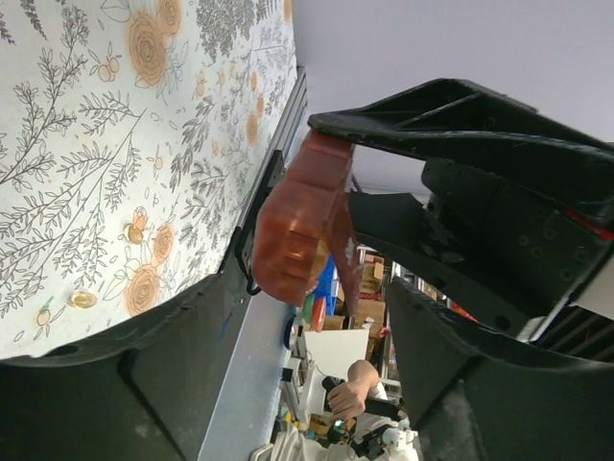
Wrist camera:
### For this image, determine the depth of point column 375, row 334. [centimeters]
Around 395.6cm

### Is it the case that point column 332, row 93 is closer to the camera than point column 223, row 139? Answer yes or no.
No

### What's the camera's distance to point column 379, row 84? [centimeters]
Around 69.2cm

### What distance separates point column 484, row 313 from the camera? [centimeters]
Around 17.3cm

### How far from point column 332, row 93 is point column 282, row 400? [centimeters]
Around 77.9cm

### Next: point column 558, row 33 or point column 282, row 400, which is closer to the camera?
Point column 558, row 33

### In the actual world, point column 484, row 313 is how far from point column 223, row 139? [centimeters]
Around 30.7cm

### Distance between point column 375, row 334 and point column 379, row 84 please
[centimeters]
Around 357.7cm

